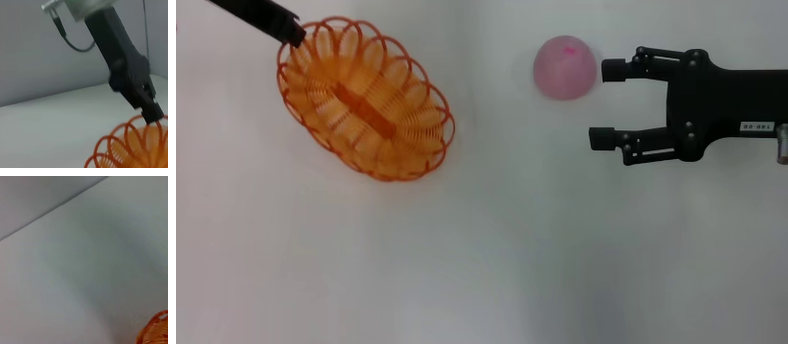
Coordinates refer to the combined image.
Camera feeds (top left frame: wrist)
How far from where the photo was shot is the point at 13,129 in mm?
741

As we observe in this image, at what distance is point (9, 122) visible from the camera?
0.78 metres

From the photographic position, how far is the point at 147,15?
3.029ft

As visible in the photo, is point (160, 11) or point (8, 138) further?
point (160, 11)

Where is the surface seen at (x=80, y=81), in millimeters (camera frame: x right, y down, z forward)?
(-9, -6, 950)

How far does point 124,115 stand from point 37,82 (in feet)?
0.86

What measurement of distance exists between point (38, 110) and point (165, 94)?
269 millimetres

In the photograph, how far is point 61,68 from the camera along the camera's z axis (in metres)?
0.93

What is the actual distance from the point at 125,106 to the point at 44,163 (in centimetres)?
24.6

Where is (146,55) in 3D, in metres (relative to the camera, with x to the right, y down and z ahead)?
(0.156, -0.072, 0.974)

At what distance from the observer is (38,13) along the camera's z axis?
2.870 ft

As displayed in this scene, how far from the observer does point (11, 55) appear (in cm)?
88.0

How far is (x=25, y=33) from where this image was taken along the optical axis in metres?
0.88

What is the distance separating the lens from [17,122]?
2.534 ft

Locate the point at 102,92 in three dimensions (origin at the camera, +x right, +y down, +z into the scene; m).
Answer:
(0.042, 0.020, 0.885)

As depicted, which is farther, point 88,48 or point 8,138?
point 88,48

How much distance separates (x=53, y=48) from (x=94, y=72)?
12.0 cm

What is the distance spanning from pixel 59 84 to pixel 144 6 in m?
0.28

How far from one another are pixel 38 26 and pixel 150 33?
0.866 feet

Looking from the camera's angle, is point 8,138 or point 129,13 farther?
point 129,13

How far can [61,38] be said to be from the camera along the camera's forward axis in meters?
0.91
